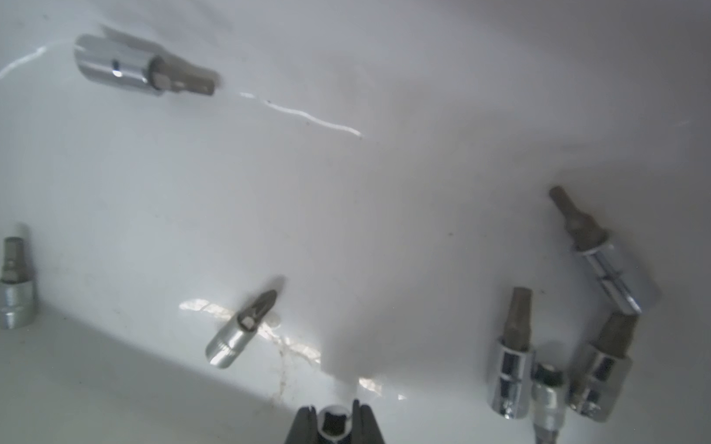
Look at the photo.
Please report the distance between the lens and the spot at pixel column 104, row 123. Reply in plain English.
Looking through the camera, the spot at pixel column 104, row 123 is about 9.5 cm away.
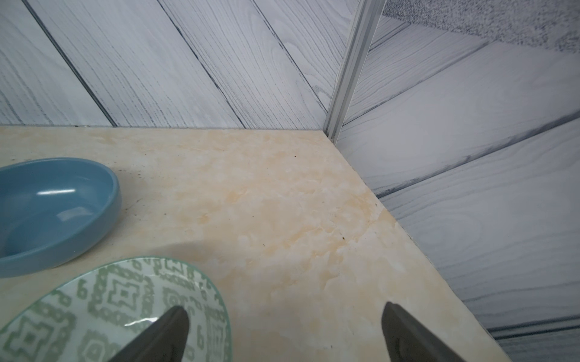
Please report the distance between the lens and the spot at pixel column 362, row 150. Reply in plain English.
Looking through the camera, the spot at pixel column 362, row 150 is about 41.6 cm away.
